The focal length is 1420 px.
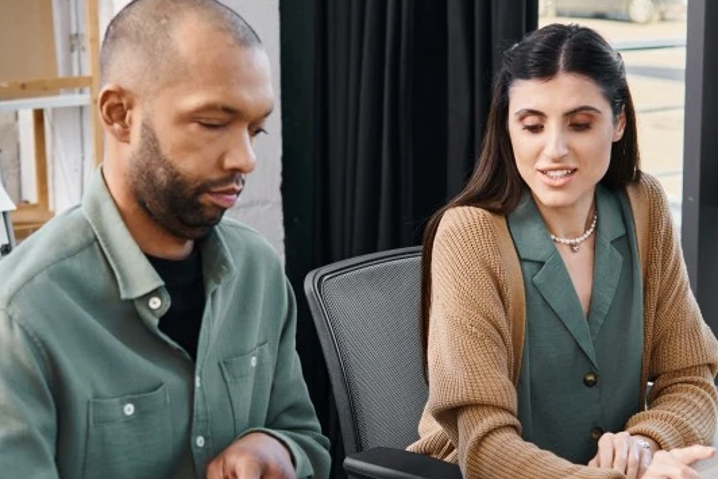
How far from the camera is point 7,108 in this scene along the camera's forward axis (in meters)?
3.20

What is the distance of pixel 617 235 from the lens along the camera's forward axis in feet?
6.65

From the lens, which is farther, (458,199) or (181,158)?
(458,199)

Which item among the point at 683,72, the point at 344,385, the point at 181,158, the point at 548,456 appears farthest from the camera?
the point at 683,72

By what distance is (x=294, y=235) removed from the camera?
140 inches

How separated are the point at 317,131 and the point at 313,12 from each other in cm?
28

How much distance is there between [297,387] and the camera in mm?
1657

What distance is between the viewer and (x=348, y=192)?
3.26 m

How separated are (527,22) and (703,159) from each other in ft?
1.49

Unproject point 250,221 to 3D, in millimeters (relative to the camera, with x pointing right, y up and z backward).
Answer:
(-263, 42, -3427)

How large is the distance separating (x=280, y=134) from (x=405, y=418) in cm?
146

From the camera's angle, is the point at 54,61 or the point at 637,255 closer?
the point at 637,255

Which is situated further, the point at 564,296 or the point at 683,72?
the point at 683,72

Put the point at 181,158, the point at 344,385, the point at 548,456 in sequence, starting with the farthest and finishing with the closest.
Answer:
the point at 344,385, the point at 548,456, the point at 181,158

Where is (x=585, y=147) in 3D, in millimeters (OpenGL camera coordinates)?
(307, 125, -1935)

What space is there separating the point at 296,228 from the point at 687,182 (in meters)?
1.05

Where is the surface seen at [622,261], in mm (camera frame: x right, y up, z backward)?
(375, -31, -2021)

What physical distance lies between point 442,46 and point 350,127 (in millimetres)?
288

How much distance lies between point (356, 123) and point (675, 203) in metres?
0.73

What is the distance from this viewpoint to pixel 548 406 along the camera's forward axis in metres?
1.99

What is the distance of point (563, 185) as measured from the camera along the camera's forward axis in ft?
6.33

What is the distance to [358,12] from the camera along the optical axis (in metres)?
3.18

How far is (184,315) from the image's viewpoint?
1.48 meters
